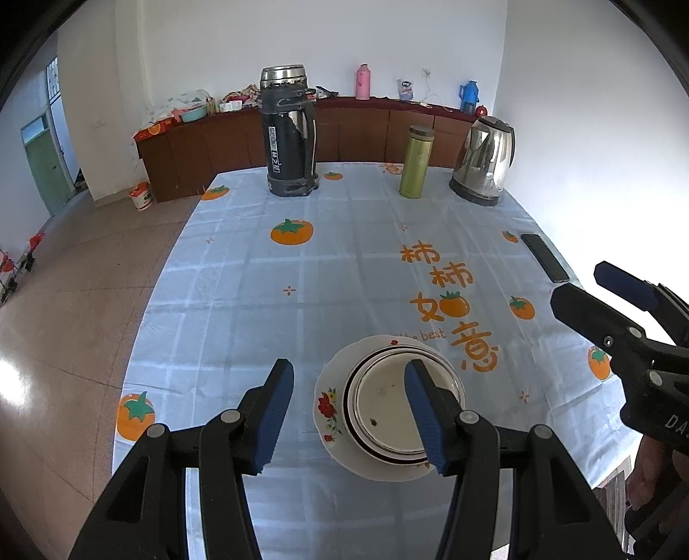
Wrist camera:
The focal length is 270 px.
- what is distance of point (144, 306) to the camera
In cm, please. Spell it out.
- One hundred thirty-eight centimetres
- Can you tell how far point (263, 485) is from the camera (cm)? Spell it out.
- Twenty-four centimetres
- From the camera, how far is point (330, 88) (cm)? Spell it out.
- One hundred eighty-nine centimetres
